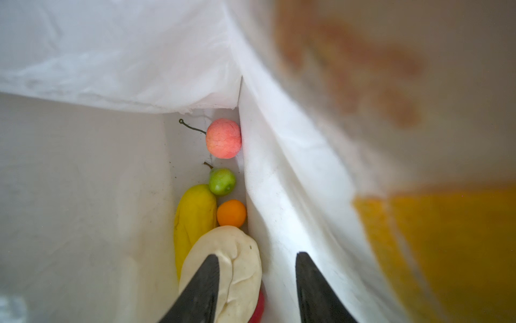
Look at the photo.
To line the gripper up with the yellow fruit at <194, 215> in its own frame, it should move 6.4 cm to the left and 4.6 cm down.
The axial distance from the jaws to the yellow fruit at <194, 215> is 8.3 cm.
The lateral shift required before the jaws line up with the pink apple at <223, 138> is 3.3 cm to the left.
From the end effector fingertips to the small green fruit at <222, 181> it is 11.3 cm.
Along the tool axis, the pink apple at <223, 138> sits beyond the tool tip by 11.3 cm.
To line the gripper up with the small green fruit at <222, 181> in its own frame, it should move 3.6 cm to the left and 2.0 cm down.
